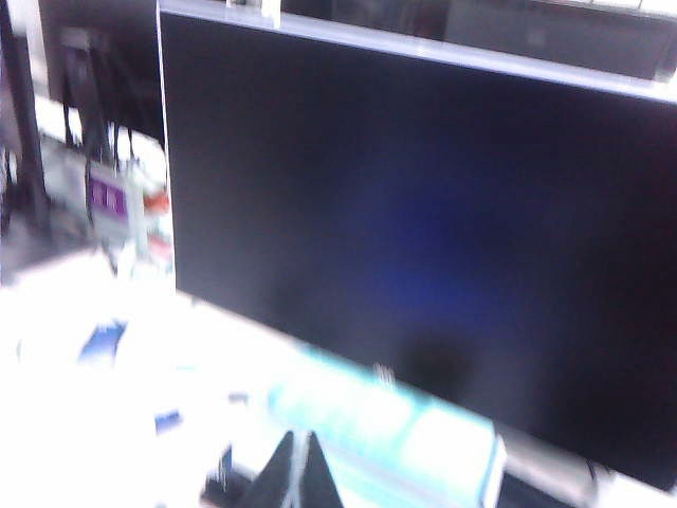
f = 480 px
### Is the distance from the camera to the spot at pixel (255, 124) smaller than the distance from the camera to the spot at pixel (308, 370)?
Yes.

### Depth of the spot at pixel (13, 483) from the viewer? (in centimeters)
53.6cm.

### Which has the larger depth value, the spot at pixel (52, 113) or the spot at pixel (268, 243)?
The spot at pixel (52, 113).

### Depth to the spot at pixel (322, 302), please. (in centimeters)
47.7cm.

### How far back from the lens is the spot at pixel (535, 345)? (in centimeters)
39.8cm.

